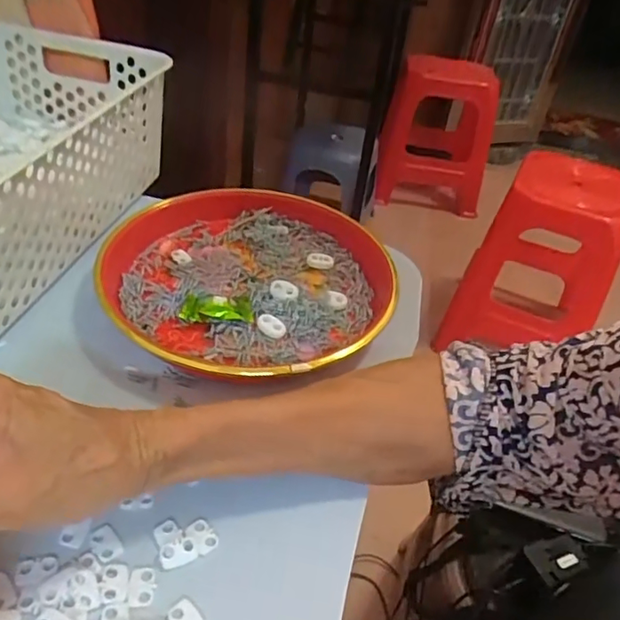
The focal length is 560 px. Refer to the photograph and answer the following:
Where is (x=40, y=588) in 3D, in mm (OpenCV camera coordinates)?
(-125, 130, 262)

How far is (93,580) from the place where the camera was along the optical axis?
26.8cm

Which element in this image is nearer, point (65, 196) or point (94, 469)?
point (94, 469)

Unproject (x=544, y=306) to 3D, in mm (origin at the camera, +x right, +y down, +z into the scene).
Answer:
(765, -10, 1844)

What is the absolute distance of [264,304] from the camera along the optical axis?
42.3 cm

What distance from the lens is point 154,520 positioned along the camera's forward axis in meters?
0.295

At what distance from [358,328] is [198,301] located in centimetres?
12.0

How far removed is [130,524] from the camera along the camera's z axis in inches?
11.52

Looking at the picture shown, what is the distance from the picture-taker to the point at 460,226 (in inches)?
93.77

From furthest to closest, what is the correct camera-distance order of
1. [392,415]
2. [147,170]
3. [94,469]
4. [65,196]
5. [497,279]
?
[497,279] > [147,170] > [65,196] > [392,415] > [94,469]

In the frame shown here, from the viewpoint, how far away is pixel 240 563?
28.5 centimetres

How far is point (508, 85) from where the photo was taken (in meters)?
2.377

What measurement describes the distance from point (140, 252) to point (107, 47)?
0.210 metres

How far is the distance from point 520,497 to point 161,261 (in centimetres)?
31.7

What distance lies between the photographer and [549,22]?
223.0cm

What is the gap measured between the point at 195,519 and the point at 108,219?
29.7 cm

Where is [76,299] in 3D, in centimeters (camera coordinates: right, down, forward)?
(-17.1, -0.8, 41.4)

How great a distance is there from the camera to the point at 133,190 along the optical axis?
0.524 meters

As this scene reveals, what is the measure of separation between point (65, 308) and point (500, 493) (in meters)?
0.320

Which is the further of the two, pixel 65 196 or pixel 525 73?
pixel 525 73

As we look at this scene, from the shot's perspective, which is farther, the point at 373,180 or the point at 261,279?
the point at 373,180

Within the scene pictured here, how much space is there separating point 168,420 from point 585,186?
4.557ft

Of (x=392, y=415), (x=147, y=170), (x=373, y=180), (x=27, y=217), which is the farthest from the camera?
(x=373, y=180)
